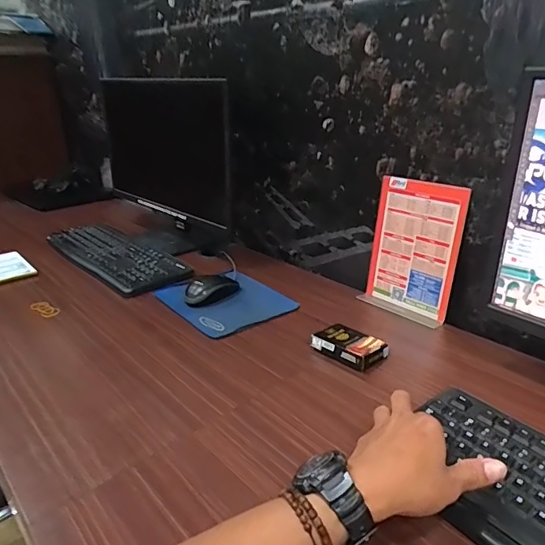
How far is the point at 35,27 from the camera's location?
1.891 meters

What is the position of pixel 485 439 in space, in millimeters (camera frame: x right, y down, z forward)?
(216, 169, 466)

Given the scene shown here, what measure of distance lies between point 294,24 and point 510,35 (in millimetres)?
398

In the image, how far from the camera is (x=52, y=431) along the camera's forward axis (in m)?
0.546

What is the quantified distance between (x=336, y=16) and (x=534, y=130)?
1.370 feet

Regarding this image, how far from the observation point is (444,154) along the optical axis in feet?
2.252

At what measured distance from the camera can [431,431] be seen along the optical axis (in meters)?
0.381

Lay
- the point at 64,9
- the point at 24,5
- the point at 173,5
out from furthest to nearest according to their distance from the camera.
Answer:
the point at 24,5 > the point at 64,9 > the point at 173,5

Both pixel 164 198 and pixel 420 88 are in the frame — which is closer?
pixel 420 88

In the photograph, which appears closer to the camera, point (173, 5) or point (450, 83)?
point (450, 83)

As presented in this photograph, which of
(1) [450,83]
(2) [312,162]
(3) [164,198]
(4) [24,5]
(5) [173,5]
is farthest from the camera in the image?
(4) [24,5]

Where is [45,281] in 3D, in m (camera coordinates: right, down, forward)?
(-0.470, 0.019, 0.952)

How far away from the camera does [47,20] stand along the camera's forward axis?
68.50 inches

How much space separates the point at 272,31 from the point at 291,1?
0.063 metres

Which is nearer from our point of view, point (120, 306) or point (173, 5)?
point (120, 306)

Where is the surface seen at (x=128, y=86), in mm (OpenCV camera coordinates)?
(-336, -435, 1077)

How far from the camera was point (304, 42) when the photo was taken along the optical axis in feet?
2.721

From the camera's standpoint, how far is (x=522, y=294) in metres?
0.546

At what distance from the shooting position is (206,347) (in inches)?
26.71

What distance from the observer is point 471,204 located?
67.4 cm

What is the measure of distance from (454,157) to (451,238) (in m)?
0.119

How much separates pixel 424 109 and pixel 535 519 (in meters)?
0.544

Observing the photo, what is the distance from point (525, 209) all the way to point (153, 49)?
108.4 centimetres
